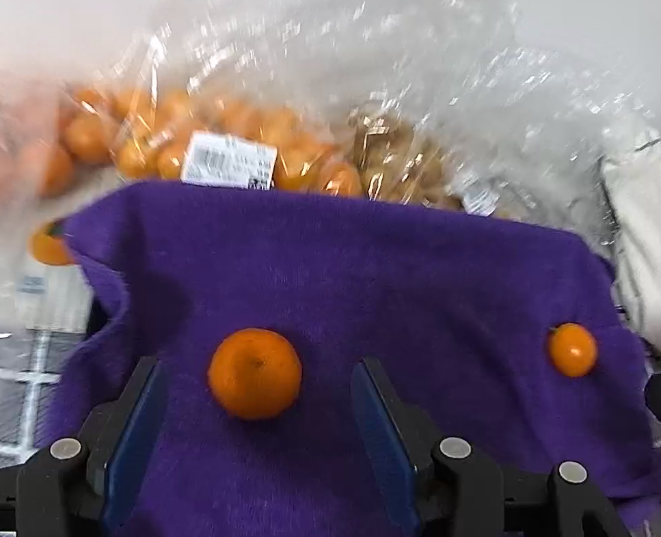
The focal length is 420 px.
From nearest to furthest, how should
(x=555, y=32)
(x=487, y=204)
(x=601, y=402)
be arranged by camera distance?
1. (x=601, y=402)
2. (x=487, y=204)
3. (x=555, y=32)

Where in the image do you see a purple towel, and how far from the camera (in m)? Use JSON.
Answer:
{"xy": [335, 291], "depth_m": 0.242}

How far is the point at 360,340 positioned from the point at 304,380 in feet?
0.131

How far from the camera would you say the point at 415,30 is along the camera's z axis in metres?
0.275

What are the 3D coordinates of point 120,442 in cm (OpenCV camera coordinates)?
(-4.1, 3.6, 7.2)

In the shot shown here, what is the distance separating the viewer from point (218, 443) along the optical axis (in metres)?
0.176

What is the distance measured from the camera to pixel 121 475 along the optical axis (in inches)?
2.63

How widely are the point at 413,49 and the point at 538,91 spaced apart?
0.361ft

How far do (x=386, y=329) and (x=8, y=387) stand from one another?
205 millimetres

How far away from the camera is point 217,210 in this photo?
22.1 cm

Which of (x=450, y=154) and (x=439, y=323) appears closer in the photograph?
(x=439, y=323)

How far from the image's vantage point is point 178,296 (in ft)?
0.694

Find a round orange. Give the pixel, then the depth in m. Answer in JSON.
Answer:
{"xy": [253, 372], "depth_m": 0.172}

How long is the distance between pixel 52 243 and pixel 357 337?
0.620ft

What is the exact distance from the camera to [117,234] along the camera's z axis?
190mm

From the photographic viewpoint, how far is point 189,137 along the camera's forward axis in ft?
0.818

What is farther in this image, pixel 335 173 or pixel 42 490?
pixel 335 173

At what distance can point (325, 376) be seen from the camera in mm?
210

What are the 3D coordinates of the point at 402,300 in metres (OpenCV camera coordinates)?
(0.043, 0.019, 0.251)
